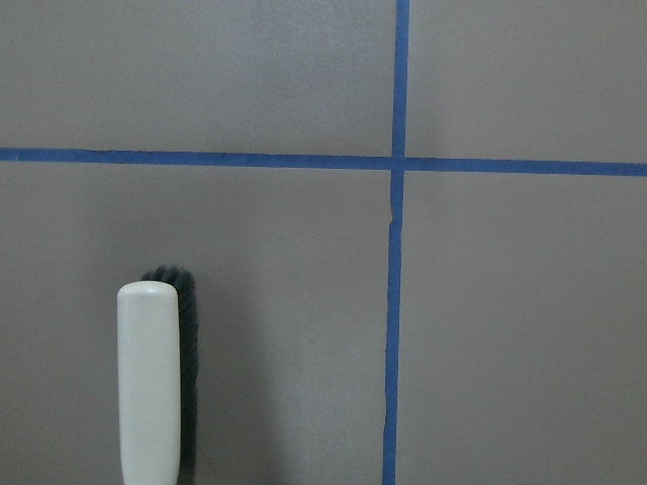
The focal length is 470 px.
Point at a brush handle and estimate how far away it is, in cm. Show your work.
Location: (147, 303)
Edges: (118, 383), (179, 382)
Size in the image = sqrt((179 - 118)**2 + (383 - 382)**2) = 61 px
True size ~ 3.8 cm
Distance from the camera = focal length * true size / size in the image = 470 * 3.8 / 61 = 29.3 cm
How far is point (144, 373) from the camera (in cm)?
30.3
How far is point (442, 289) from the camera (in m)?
0.362
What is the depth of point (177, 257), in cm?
35.7
